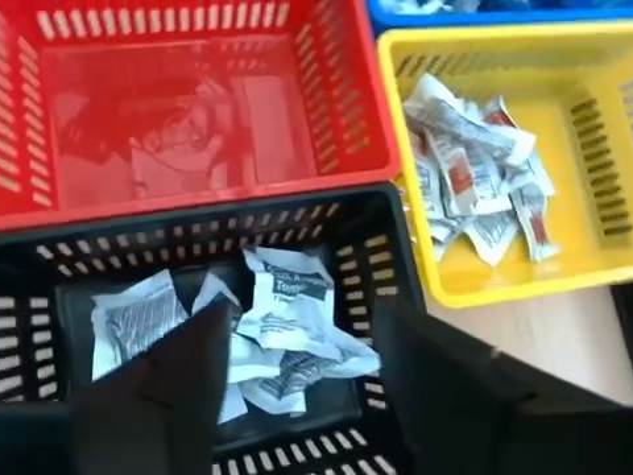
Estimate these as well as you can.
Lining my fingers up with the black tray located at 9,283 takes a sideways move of 3.9 in left.
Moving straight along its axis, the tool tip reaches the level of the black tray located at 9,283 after 1.6 in.
